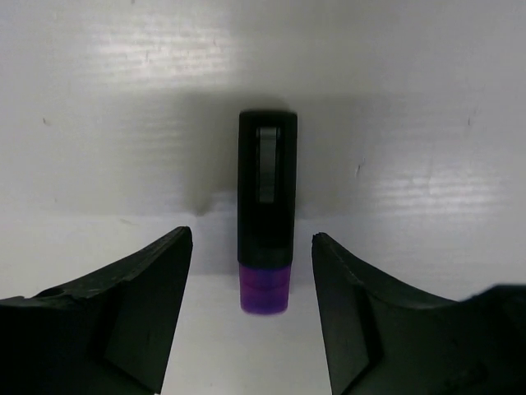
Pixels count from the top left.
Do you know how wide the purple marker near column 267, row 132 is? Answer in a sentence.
It measures about 1.0 inches.
